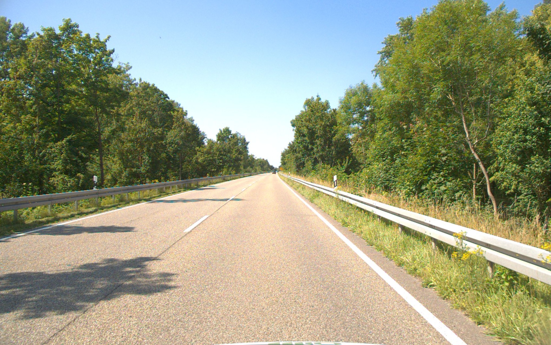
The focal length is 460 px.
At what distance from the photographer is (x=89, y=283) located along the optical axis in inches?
251

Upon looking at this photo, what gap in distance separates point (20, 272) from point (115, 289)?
215 cm

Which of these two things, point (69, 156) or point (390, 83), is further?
point (69, 156)

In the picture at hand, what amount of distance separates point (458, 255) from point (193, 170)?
6623cm

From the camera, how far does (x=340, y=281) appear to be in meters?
6.55

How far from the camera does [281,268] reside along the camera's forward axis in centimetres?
740

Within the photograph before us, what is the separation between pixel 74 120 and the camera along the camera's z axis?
112 feet

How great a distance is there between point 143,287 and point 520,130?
10.1 meters

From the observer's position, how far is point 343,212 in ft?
48.8

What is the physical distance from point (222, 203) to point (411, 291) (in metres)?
16.1

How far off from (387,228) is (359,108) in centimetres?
2446

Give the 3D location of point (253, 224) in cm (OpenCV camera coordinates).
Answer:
(-77, 151, 1332)

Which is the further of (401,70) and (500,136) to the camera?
(401,70)

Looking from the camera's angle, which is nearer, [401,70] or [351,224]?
[351,224]

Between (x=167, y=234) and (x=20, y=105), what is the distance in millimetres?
23409

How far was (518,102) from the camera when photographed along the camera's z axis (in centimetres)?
1239

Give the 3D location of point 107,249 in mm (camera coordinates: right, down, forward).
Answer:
(-3411, 1505, 9154)

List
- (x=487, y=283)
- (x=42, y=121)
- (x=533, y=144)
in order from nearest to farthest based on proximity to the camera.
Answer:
1. (x=487, y=283)
2. (x=533, y=144)
3. (x=42, y=121)

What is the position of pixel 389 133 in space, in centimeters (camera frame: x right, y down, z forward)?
(564, -178, 2387)

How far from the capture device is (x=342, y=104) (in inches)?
1372

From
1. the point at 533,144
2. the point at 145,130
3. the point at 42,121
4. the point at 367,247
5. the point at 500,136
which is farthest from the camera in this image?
the point at 145,130

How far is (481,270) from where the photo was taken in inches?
216

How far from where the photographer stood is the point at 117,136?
39.3 m
